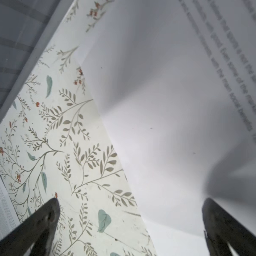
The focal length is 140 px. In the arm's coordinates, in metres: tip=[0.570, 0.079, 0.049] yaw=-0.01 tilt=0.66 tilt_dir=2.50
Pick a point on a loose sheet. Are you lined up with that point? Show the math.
Loose sheet: pixel (177, 111)
Going straight down, the gripper lands at: (152, 183)
Offset right in the picture ≈ 0.020 m
Offset up in the picture ≈ 0.058 m
Picture right, in the arm's axes = (cos(yaw), sin(yaw)) = (cos(-0.01), sin(-0.01)) = (1.000, -0.010)
Picture up, in the arm's axes = (-sin(yaw), cos(yaw)) = (0.010, 1.000)
Move = offset right · picture right + offset up · picture up = 0.020 · (1.000, -0.010) + 0.058 · (0.010, 1.000) = (0.021, 0.058) m
Goal = tip + move = (0.570, 0.079) + (0.021, 0.058) = (0.591, 0.137) m
Length of the move = √(0.021² + 0.058²) = 0.062 m
Lined up (within 0.02 m)? 0.062 ≥ 0.02, so no
